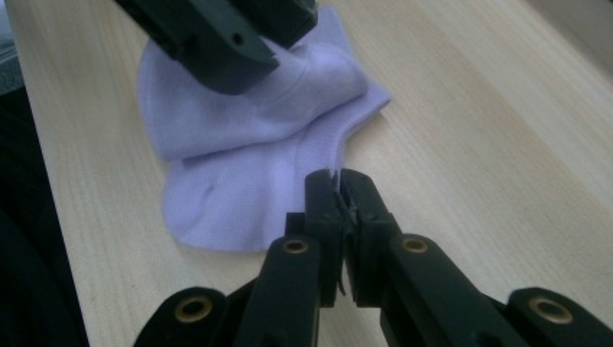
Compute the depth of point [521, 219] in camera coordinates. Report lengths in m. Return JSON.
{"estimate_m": 0.119}
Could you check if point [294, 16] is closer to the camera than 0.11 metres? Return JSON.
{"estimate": true}
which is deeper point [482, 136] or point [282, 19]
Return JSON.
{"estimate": "point [482, 136]"}
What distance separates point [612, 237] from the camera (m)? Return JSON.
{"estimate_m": 0.114}
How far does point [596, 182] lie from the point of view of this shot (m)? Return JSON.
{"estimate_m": 0.121}
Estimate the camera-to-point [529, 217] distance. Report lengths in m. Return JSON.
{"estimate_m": 0.119}
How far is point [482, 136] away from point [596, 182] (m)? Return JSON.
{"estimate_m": 0.044}
